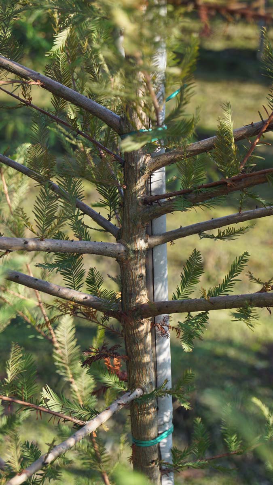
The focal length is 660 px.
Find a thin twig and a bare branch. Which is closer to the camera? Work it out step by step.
Thin twig: at (44, 312), depth: about 135.0 cm
Bare branch: at (58, 291), depth: about 106.2 cm
Compare the depths: 106.2 < 135.0
Closer: bare branch
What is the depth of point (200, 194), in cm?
99.1
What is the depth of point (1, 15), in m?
1.040
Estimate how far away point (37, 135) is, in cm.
109.7
